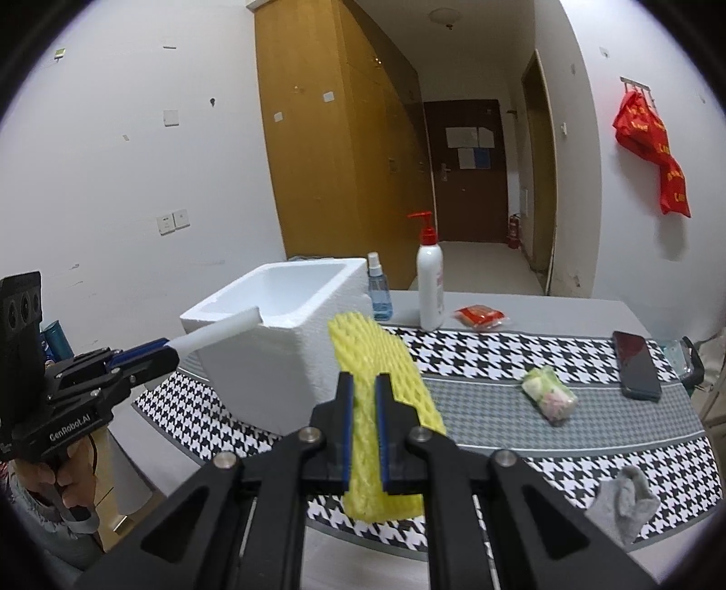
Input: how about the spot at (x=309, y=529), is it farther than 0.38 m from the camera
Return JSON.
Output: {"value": false}
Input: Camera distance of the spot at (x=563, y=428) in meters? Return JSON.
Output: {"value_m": 0.240}
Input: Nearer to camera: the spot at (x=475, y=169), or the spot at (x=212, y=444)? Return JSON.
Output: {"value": "spot at (x=212, y=444)"}
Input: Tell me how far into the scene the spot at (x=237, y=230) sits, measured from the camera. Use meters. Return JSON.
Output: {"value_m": 1.395}
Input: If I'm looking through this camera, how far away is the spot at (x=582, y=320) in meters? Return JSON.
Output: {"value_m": 0.415}
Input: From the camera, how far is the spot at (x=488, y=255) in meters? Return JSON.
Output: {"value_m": 3.124}
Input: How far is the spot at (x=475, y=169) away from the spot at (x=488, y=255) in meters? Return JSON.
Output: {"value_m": 1.227}
